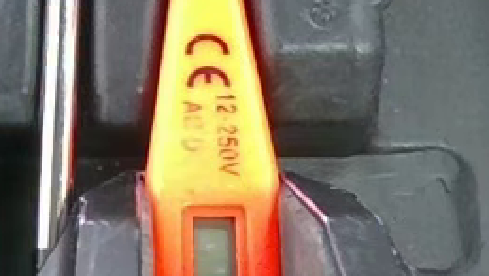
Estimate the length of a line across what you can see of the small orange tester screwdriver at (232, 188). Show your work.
True size: about 1.6 cm
Edges: (148, 190), (278, 188)
Apparent size = sqrt((278 - 148)^2 + (190 - 188)^2) = 130 px
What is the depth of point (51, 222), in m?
0.10
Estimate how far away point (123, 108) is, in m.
0.10
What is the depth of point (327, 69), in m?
0.10
